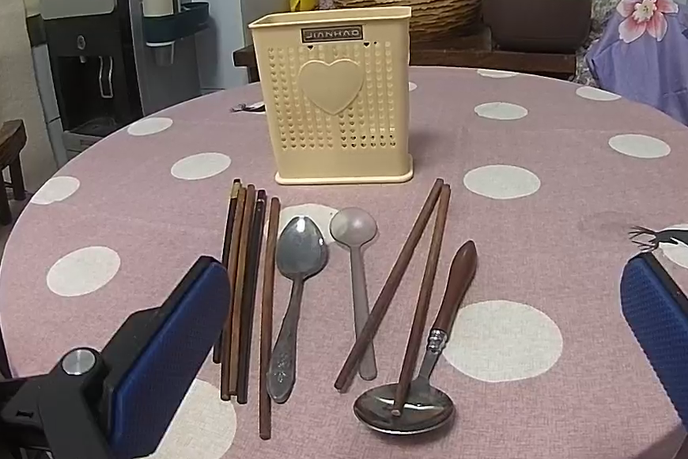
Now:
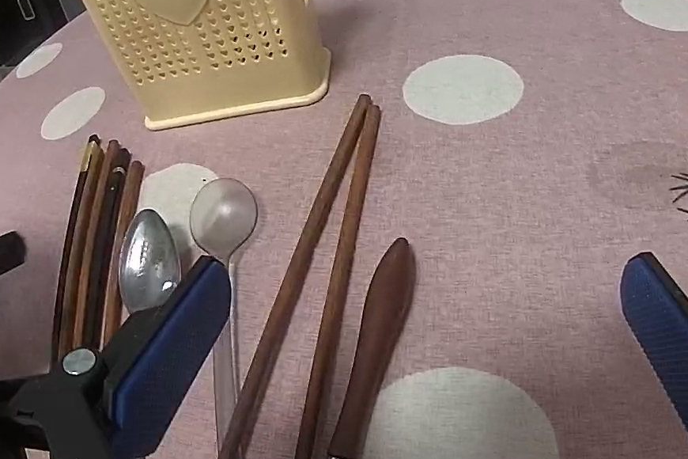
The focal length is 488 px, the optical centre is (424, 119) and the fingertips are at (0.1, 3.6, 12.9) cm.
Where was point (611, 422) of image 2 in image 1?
[592, 329]
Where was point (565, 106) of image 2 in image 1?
[565, 196]
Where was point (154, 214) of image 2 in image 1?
[308, 219]
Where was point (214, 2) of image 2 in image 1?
[355, 104]
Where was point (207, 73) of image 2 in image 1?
[337, 151]
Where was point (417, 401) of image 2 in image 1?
[480, 315]
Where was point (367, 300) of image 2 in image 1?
[451, 266]
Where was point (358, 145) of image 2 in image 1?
[438, 202]
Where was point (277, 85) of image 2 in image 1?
[381, 167]
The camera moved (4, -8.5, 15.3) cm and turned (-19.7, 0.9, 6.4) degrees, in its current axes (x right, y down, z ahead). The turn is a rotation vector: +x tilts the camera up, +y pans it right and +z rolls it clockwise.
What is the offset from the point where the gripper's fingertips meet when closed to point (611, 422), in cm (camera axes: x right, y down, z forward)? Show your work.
Match in image 1: (592, 329)
Lens distortion: too large to triangulate
Estimated depth ≈ 13.4 cm
Right of the camera ≈ 6.4 cm
Down from the camera ≈ 10.4 cm
Offset = (right, down, depth) - fingertips = (6.4, 10.4, 13.4) - (0.1, 3.6, 12.9) = (6.3, 6.8, 0.5) cm
Is that point where the fingertips would close? no
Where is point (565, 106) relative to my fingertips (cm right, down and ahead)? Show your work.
Match in image 1: (565, 196)
Lens distortion: small
With the camera's turn undone = (565, 196) rotated by (19.7, -0.9, -6.4) degrees = (556, 11)
Parallax in y = 11 - 106 = -95 px
Pixels from centre = 11 - 119 = -108 px
Depth = (focal length × move down - pixels from centre × move ahead) / parallax = (488 × (-8.5) - (-108) × 15.3) / (-95) = (-4148 - (-1652.4)) / (-95) = -2495.6 / (-95) = 26.3 cm
Right of the camera ≈ 7.8 cm
Down from the camera ≈ -0.8 cm
Offset = (right, down, depth) - fingertips = (7.8, -0.8, 26.3) - (0.1, 3.6, 12.9) = (7.7, -4.4, 13.4) cm
Is that point where the fingertips would close? no
